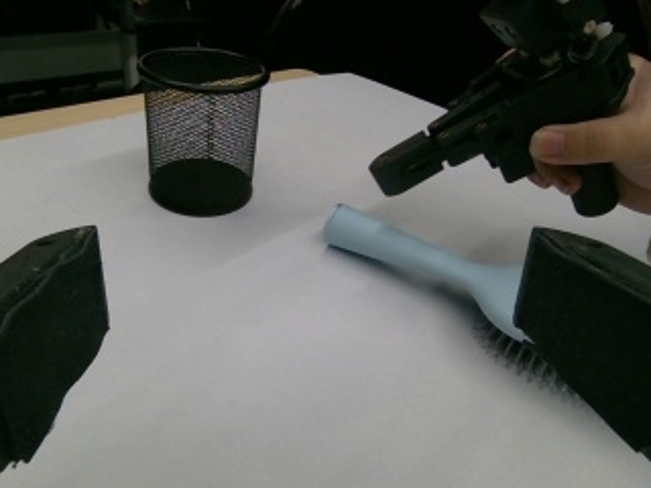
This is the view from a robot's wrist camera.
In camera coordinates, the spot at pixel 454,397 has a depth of 9 inches.
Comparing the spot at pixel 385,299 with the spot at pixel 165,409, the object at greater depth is the spot at pixel 385,299.
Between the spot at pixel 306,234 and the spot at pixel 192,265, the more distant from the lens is the spot at pixel 306,234.
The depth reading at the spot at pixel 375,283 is 12 inches.
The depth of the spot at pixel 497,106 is 10 inches.
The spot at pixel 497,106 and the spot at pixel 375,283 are 5 inches apart.
